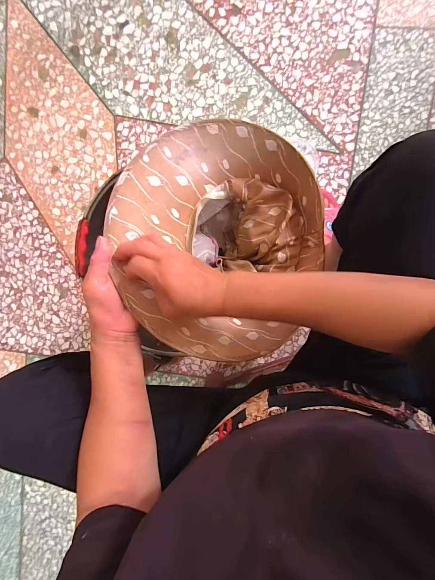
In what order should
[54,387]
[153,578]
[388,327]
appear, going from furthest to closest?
1. [54,387]
2. [388,327]
3. [153,578]

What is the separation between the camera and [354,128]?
0.671m

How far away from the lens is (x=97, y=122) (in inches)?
28.59

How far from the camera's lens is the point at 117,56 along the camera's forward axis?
708 mm

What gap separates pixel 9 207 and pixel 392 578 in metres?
0.989

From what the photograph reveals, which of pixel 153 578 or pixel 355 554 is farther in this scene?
pixel 153 578

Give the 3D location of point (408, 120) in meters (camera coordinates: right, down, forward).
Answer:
(0.444, -0.393, 0.655)

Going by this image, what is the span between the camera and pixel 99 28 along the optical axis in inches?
27.72

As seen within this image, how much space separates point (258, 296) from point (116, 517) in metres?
0.271

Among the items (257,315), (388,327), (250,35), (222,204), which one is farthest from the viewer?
(250,35)

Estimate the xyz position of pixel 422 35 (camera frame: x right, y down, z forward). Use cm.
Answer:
(46.0, -57.2, 63.3)

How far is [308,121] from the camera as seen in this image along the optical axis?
26.81 inches

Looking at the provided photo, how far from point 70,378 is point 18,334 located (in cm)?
59.0

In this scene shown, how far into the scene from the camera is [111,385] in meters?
0.334

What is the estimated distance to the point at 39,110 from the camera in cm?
73.7

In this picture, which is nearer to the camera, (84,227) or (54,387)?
(54,387)

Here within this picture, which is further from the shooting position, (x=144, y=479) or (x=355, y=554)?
(x=144, y=479)

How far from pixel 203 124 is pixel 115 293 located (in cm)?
24.8

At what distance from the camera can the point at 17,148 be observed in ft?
2.469

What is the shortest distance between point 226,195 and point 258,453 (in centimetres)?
34.2

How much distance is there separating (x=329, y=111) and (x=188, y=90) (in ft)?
1.132

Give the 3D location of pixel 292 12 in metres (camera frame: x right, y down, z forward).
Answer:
(0.175, -0.646, 0.657)

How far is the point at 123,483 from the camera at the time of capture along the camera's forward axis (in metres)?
0.310
